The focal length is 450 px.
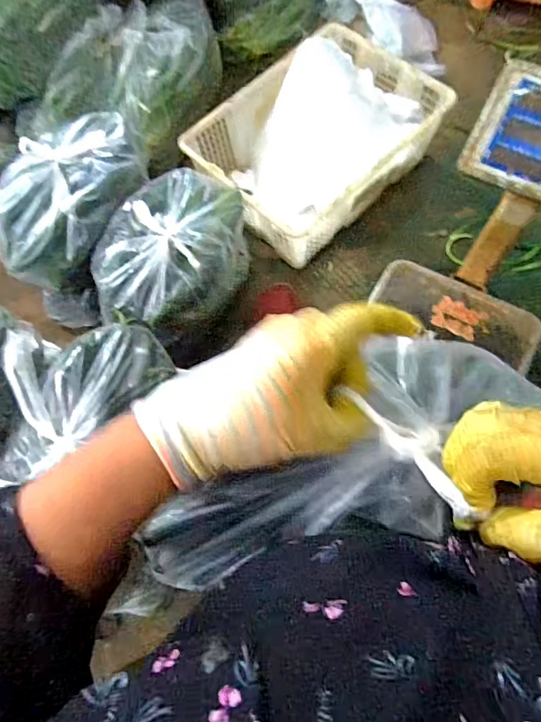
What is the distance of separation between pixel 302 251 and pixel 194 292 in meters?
0.259

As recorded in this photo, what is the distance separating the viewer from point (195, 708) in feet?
0.522

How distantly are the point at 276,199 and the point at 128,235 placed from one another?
0.368m

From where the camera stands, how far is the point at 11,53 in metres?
0.944

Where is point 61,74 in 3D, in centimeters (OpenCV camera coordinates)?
(-43.7, -60.0, 94.4)

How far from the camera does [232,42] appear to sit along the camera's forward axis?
3.990 ft

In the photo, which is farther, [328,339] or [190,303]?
[190,303]

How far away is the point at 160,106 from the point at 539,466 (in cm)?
107.2

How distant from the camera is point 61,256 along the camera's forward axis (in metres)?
0.791

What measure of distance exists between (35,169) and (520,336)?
91.0cm

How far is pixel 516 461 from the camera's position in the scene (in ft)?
0.721

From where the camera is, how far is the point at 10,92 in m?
0.986

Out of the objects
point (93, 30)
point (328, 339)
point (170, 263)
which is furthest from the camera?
point (93, 30)

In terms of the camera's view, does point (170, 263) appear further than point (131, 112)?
No

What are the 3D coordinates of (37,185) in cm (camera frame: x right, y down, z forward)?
(-40.2, -30.2, 77.7)

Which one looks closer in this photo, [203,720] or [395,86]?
[203,720]

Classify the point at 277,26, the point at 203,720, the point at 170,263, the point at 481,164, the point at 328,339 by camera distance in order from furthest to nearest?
the point at 277,26, the point at 170,263, the point at 481,164, the point at 328,339, the point at 203,720

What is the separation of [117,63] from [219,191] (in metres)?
0.465

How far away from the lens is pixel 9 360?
1.723 ft

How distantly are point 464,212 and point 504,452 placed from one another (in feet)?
3.044

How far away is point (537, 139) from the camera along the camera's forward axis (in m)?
0.635

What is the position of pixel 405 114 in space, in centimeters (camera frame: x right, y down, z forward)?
(30.0, -54.8, 100.2)

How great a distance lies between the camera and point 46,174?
78.1cm
